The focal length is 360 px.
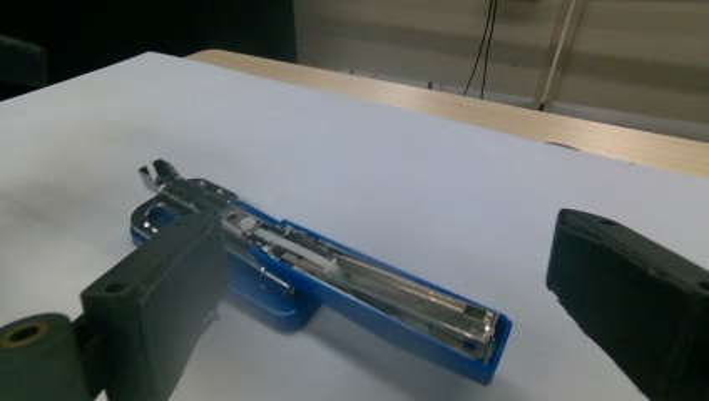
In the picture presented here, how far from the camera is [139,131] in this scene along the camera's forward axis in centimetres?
33.6

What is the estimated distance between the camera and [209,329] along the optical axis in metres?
0.17

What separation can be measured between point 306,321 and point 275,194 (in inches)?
4.20

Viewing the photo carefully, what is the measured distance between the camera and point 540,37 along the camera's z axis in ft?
3.91

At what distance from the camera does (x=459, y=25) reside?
4.135 feet

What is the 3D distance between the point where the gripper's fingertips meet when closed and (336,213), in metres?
0.12

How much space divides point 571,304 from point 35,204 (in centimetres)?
32.7

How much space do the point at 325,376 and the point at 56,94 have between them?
467mm

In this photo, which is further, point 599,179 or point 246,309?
point 599,179

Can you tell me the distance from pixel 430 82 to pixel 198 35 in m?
0.85

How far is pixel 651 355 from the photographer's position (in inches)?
2.58

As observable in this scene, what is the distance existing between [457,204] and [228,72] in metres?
0.34

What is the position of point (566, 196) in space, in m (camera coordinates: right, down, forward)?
(0.139, -0.002, 0.236)

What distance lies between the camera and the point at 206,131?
1.082 ft

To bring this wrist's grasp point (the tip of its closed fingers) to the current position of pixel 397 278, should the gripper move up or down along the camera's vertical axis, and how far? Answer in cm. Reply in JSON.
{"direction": "down", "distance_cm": 2.6}

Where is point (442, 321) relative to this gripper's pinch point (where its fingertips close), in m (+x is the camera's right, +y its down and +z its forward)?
(0.023, 0.037, 0.018)

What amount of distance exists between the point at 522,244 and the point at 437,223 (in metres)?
0.05

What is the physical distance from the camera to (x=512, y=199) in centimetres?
23.7

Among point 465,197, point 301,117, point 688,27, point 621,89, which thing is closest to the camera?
point 465,197

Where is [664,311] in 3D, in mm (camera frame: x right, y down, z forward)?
(54, 19, 62)

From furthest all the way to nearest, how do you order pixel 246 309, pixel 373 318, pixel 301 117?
1. pixel 301 117
2. pixel 246 309
3. pixel 373 318

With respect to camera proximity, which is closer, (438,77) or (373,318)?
(373,318)

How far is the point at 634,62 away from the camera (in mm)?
1116

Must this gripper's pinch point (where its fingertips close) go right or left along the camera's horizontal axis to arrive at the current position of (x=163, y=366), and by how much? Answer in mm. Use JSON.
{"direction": "left", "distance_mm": 43}

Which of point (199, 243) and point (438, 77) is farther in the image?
point (438, 77)

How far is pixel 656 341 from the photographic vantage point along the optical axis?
0.06 m

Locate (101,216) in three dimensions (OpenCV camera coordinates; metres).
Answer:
(-0.170, 0.011, 0.242)
